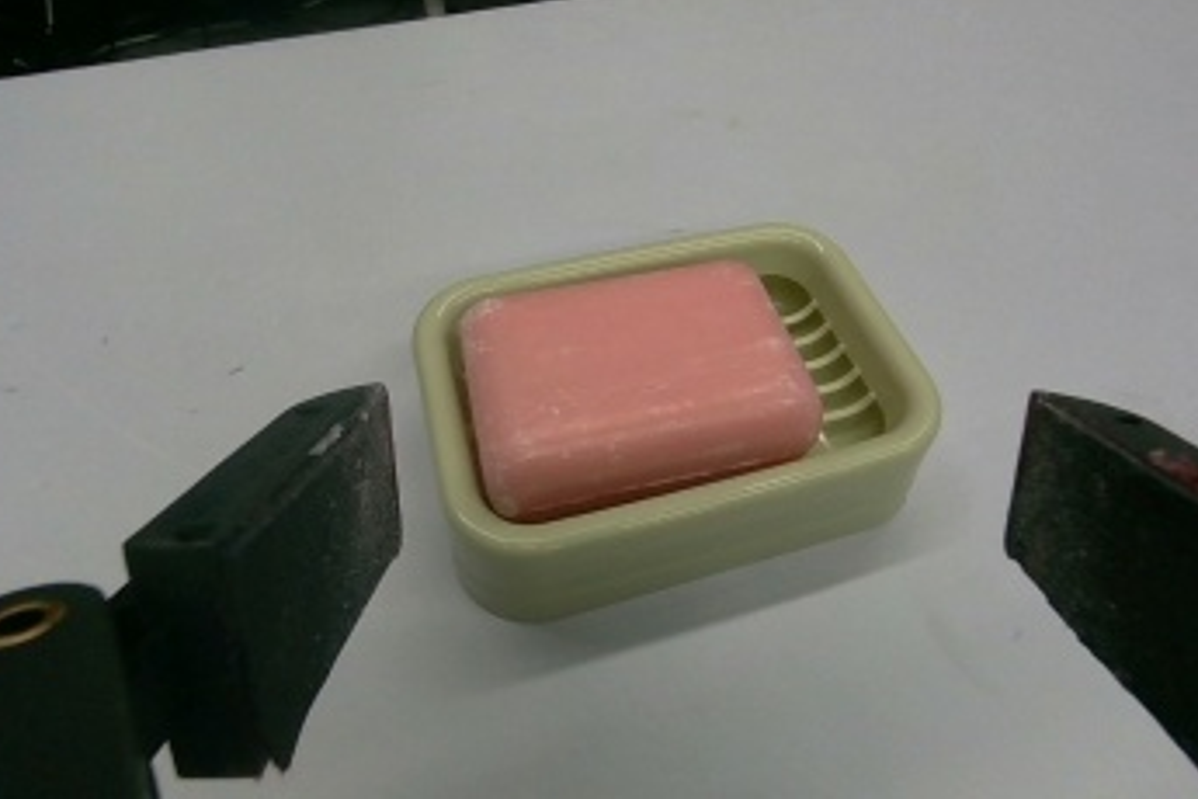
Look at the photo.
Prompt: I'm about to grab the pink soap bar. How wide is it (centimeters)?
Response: 5.2 centimeters

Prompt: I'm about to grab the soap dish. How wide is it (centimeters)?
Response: 11.9 centimeters

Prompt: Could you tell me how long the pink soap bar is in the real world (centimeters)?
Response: My estimate is 7.4 centimeters.

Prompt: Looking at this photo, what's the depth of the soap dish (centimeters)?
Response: 16.1 centimeters.

